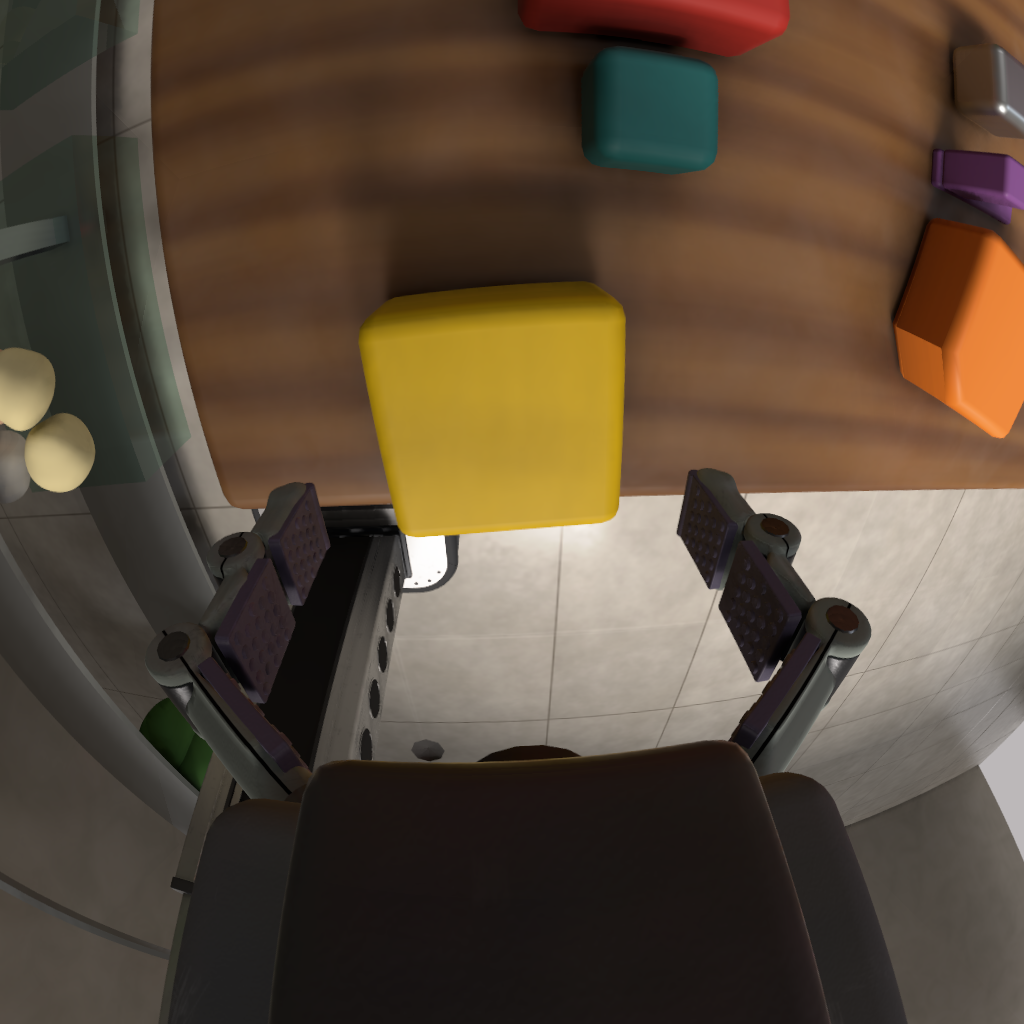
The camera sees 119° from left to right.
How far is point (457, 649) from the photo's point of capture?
4.914 ft

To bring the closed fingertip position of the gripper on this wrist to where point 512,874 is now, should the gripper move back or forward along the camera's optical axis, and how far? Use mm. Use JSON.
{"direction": "back", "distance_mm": 118}

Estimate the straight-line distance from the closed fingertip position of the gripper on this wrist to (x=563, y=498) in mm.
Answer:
49

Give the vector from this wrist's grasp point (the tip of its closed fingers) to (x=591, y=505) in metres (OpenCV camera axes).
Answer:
(0.033, -0.001, 0.045)

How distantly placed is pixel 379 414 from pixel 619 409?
83 millimetres

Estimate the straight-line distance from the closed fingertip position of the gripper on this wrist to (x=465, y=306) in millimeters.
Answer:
65

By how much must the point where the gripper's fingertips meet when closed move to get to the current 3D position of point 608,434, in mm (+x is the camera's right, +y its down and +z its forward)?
(36, -26, 29)

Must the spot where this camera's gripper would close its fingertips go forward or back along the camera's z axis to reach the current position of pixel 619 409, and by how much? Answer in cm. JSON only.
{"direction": "forward", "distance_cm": 2.6}

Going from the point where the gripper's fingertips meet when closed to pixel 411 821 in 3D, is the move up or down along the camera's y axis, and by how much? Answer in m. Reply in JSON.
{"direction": "down", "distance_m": 0.020}

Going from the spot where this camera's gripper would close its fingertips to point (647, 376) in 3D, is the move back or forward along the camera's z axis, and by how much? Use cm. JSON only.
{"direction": "forward", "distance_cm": 6.8}

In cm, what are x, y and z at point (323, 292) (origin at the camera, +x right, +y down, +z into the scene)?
(-7.8, -9.1, 18.1)

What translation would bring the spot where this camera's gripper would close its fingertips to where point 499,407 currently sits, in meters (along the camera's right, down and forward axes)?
(-0.002, -0.033, 0.022)

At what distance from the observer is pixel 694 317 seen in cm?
19.3

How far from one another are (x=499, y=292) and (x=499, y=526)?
8.8 centimetres

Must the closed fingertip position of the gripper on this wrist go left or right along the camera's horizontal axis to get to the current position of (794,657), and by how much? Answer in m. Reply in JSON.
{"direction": "right", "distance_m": 0.054}

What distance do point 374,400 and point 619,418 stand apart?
85 mm

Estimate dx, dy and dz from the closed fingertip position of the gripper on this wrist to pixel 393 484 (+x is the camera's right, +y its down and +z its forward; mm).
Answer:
(-41, -8, 38)

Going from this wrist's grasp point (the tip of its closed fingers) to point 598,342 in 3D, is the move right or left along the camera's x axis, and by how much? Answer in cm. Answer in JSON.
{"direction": "right", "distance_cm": 3.0}

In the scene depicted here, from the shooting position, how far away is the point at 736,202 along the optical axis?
0.163 m

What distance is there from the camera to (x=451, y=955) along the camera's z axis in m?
0.018
